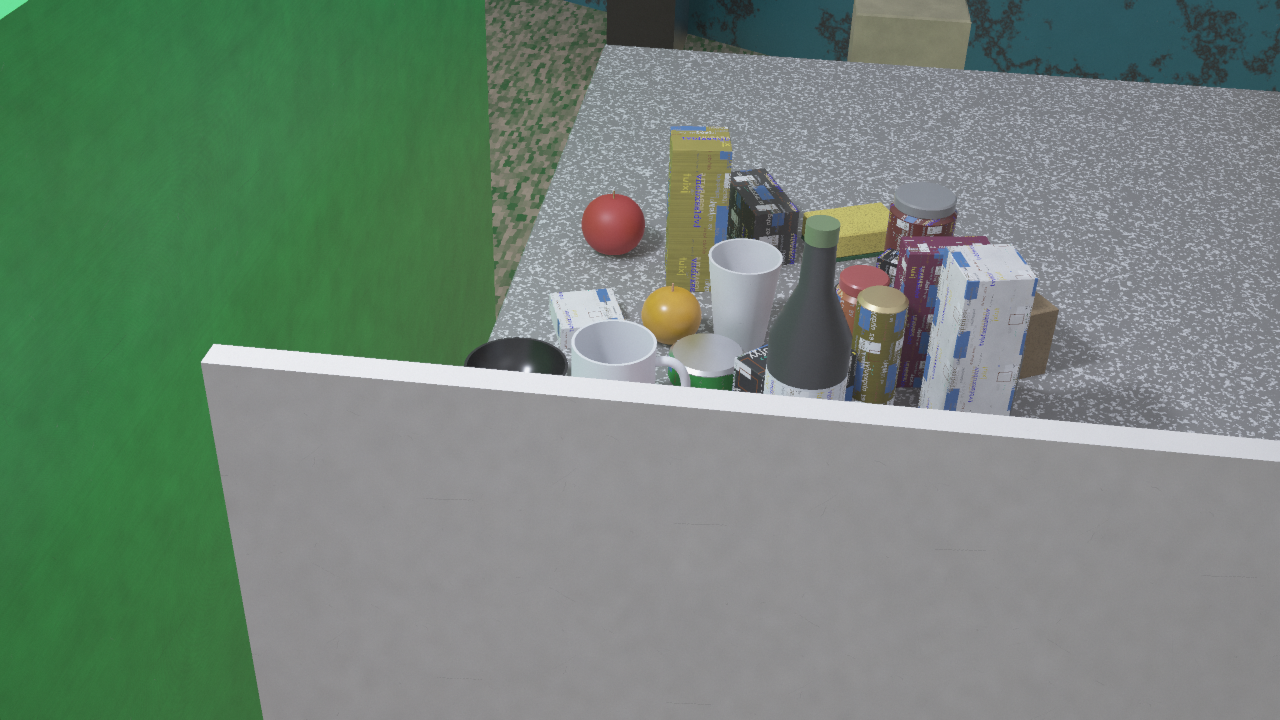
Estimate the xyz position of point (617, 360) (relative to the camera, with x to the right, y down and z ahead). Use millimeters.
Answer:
(-24, 1, 1478)

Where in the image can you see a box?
[762,212]

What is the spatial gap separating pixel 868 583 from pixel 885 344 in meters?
0.633

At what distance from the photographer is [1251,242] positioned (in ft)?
6.067

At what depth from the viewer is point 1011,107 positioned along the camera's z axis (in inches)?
86.92

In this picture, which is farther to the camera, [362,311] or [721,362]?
[362,311]

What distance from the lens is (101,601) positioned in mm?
1149

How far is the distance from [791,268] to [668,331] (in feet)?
0.858

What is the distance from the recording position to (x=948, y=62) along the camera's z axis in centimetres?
272.9

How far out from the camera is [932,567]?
0.826m

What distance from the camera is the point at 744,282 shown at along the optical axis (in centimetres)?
152.9

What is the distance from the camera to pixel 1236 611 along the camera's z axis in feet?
2.678

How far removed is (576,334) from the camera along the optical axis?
4.682ft

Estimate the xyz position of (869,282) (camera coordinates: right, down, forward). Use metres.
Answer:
(0.252, -0.085, 1.534)

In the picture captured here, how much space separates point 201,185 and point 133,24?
19.4 centimetres

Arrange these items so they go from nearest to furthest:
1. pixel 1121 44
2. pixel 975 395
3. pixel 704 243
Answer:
pixel 975 395 < pixel 704 243 < pixel 1121 44

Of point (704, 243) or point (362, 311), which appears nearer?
point (704, 243)

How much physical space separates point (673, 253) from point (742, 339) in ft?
0.519
